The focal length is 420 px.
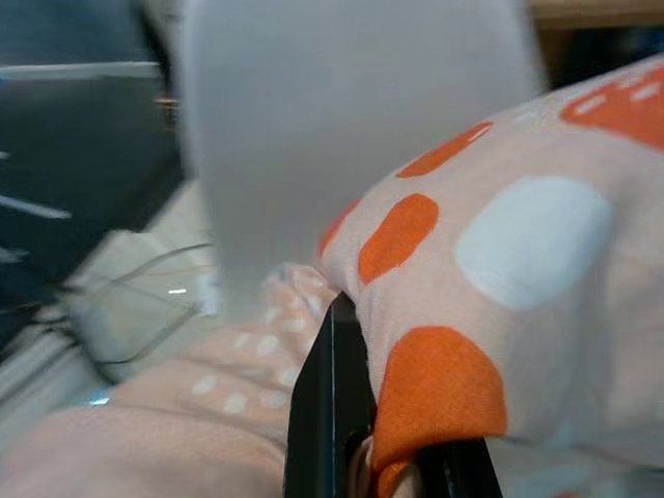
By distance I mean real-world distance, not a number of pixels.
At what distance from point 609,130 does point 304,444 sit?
7.9 centimetres

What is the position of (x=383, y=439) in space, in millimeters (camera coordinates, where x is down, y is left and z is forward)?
(28, -7, 60)

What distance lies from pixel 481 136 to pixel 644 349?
5.4 cm

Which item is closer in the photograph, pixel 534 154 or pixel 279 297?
pixel 534 154

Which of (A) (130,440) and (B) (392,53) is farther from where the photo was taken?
(B) (392,53)

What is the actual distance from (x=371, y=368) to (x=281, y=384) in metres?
0.049

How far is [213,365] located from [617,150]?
112mm

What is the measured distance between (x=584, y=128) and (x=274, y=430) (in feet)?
0.304

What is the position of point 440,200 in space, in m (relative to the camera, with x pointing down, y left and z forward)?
(-0.008, -0.021, 0.079)

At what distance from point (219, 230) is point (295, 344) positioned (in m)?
0.375

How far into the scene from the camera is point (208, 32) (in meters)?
0.392

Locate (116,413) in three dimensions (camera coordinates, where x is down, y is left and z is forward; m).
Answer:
(0.041, 0.052, 0.101)

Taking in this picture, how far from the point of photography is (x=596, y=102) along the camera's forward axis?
0.085 meters

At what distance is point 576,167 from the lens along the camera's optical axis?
0.240ft

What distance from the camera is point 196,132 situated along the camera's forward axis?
1.396 ft

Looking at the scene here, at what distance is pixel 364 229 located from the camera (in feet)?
0.312

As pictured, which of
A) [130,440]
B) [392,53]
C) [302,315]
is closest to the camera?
[130,440]

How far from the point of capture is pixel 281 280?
0.469 ft

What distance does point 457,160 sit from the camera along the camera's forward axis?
0.092 metres

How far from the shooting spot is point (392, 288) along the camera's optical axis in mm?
71

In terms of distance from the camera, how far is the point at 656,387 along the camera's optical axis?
2.98 inches

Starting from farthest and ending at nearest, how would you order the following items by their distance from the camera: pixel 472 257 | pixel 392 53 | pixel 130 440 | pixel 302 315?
pixel 392 53
pixel 302 315
pixel 130 440
pixel 472 257
